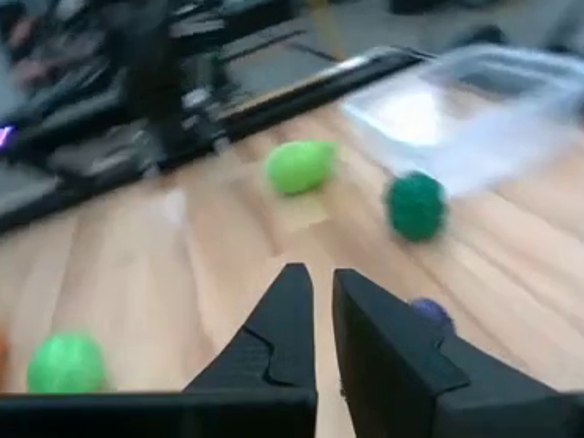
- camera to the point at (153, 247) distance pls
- around 530 mm
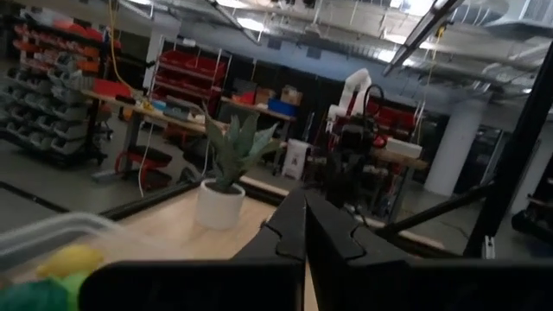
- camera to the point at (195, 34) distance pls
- around 5317 mm
